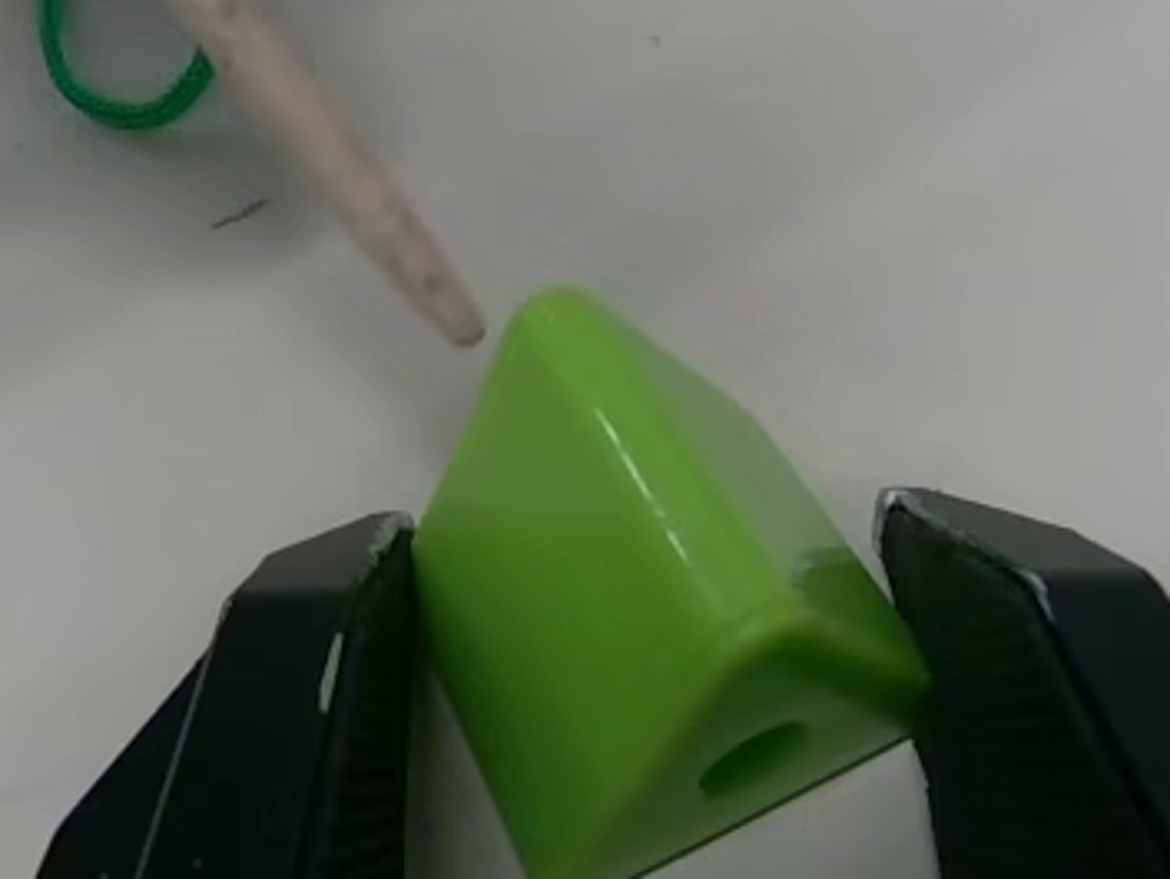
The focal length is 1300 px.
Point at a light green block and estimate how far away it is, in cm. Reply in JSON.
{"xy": [647, 598], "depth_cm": 7.5}
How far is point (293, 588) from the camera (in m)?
0.08
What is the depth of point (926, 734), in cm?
8.8
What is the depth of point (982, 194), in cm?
11.7
